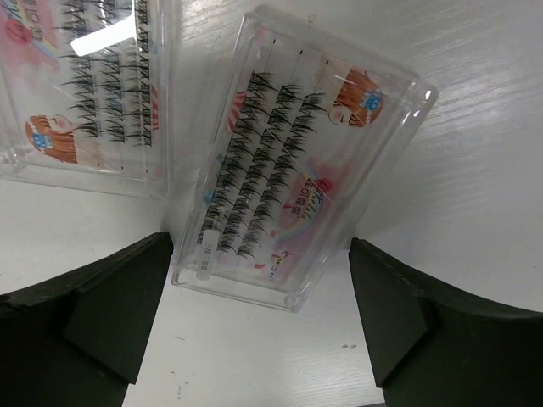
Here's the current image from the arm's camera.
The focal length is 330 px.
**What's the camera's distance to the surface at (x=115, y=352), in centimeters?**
The surface at (x=115, y=352) sits about 10.0 cm away.

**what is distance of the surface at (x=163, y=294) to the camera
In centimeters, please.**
Its depth is about 17.2 cm.

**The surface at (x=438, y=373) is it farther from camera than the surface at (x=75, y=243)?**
No

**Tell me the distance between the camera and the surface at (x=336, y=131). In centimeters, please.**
Its depth is about 11.9 cm.

